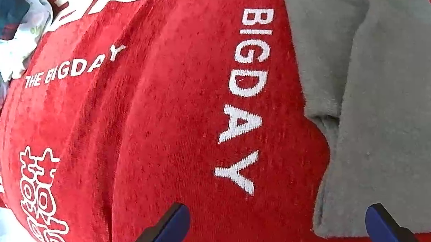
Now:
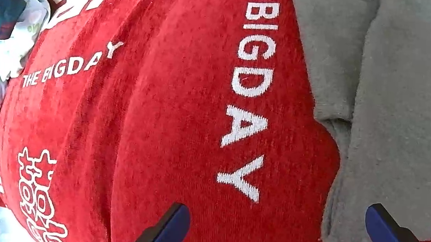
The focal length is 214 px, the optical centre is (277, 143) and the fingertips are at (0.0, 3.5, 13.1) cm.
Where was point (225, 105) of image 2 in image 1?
[222, 104]
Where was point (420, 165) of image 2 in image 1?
[407, 159]
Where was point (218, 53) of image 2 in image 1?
[216, 56]
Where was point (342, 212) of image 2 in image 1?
[332, 203]
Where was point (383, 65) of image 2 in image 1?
[371, 66]
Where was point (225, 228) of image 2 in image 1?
[221, 221]
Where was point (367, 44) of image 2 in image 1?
[354, 47]
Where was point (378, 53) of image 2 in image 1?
[366, 56]
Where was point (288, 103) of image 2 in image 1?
[281, 102]
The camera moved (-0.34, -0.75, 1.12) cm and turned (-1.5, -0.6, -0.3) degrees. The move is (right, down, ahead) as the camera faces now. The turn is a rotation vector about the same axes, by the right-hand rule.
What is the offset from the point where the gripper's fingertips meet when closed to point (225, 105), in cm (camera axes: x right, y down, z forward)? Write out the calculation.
Match in image 1: (222, 104)
Lens distortion: small
With the camera's turn undone = (222, 104) rotated by (1.5, 0.6, 0.3) degrees = (224, 98)
Disparity in y = 98 - 105 = -7 px, too small to triangulate
Estimated depth ≈ 16.7 cm
Right of the camera ≈ -4.2 cm
Down from the camera ≈ -3.1 cm
Offset = (right, down, depth) - fingertips = (-4.2, -3.1, 16.7) - (0.0, 3.5, 13.1) = (-4.2, -6.6, 3.6) cm
If I closed now, would that point be between the fingertips? no
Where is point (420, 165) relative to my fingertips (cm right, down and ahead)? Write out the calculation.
Match in image 1: (407, 159)
Lens distortion: too large to triangulate
Estimated depth ≈ 14.9 cm
Right of the camera ≈ 12.0 cm
Down from the camera ≈ 1.9 cm
Offset = (right, down, depth) - fingertips = (12.0, 1.9, 14.9) - (0.0, 3.5, 13.1) = (12.0, -1.6, 1.8) cm
If I closed now, would that point be between the fingertips? no
